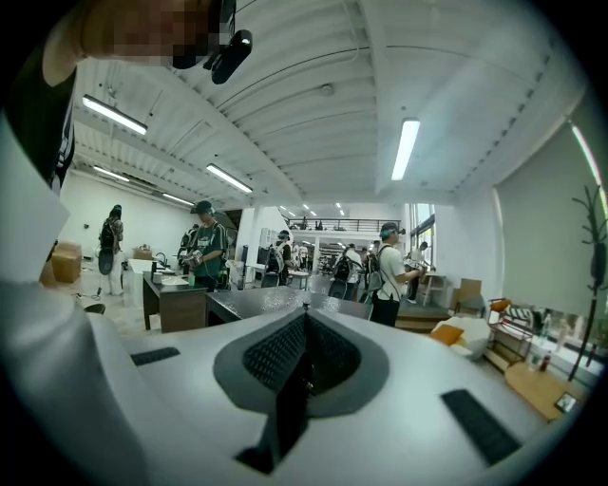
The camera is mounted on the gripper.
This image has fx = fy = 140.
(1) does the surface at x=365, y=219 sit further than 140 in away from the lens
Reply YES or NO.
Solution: YES
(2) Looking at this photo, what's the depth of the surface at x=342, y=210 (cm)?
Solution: 512.1 cm
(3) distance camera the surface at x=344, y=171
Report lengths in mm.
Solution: 2465 mm
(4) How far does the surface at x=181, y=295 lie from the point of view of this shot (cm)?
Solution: 93.3 cm
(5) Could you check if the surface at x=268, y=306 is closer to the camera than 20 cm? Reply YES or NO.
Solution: NO
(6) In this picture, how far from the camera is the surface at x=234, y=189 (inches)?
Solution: 145.5 in
